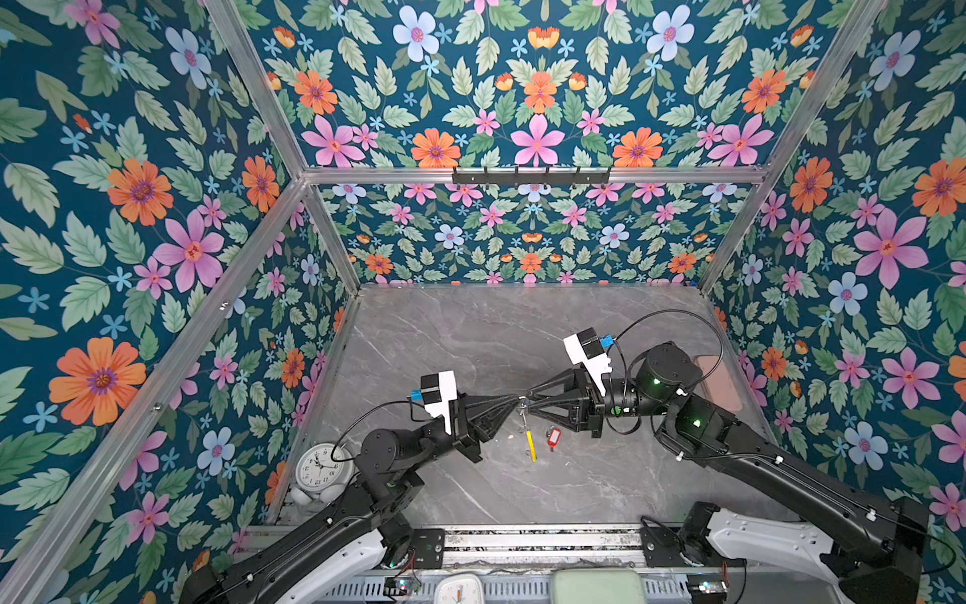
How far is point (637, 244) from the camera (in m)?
1.144
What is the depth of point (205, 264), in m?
0.689
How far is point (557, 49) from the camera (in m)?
0.745
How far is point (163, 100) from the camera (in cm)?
59.8
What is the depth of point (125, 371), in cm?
54.2
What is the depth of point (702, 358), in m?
1.042
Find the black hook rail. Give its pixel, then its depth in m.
(516, 177), 0.934 m
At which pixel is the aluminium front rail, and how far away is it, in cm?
(569, 546), 76.8 cm
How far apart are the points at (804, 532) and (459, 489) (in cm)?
62.6
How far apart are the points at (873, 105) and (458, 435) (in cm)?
96.5
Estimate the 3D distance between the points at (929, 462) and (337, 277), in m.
1.432
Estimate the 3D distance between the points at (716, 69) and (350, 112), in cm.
80.6
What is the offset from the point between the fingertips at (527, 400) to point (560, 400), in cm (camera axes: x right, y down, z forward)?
4.5, -0.7, -3.1
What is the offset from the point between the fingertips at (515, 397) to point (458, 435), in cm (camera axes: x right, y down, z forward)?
-8.1, 4.5, -4.0
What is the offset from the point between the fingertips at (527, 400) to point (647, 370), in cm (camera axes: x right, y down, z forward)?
15.3, -5.4, -6.7
